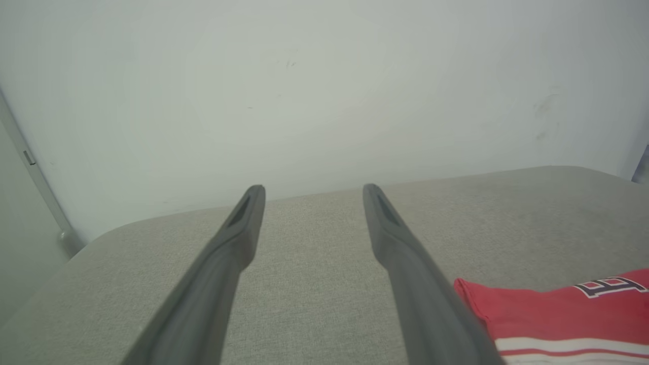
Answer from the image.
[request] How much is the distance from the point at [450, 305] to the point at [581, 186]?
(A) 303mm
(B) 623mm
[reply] B
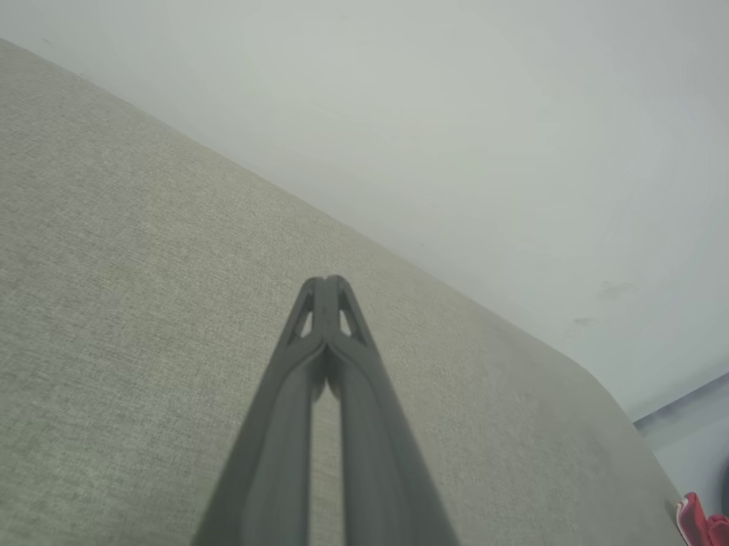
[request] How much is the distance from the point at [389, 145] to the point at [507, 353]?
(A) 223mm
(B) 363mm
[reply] B
